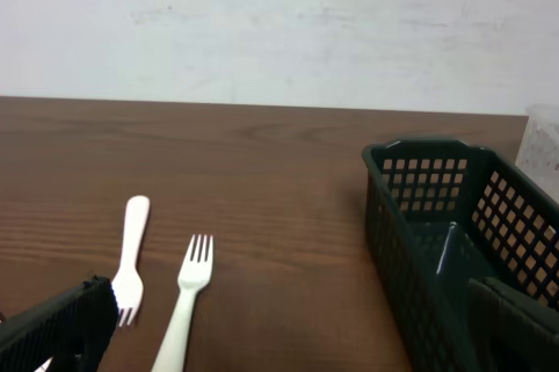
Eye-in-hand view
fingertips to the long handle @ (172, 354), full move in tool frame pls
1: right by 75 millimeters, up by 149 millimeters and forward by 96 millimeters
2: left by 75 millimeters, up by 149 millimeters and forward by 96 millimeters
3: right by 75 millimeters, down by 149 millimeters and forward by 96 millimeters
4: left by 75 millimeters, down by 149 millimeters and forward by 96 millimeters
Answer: 4
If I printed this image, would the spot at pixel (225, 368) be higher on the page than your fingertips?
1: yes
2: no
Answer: 2
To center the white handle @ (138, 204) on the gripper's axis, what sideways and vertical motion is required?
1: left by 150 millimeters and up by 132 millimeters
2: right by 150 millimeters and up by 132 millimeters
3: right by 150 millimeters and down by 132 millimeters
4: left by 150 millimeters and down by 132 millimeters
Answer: 4
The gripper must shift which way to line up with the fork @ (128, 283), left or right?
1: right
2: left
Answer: 2
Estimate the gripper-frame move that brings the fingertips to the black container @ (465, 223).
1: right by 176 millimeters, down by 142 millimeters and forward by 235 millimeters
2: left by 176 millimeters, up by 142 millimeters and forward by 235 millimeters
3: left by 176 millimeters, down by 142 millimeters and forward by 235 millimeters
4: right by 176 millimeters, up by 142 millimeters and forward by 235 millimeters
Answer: 1
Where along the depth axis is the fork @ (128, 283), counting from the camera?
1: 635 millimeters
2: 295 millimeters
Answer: 2
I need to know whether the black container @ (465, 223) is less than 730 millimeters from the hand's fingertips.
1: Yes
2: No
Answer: 1
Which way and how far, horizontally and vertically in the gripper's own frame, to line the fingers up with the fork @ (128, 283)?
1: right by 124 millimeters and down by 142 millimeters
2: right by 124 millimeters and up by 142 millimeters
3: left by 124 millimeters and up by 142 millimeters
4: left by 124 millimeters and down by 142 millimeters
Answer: 4
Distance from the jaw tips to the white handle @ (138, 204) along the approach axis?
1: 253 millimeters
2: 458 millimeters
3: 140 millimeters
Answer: 1
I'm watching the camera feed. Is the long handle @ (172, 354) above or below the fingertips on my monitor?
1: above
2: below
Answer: 2
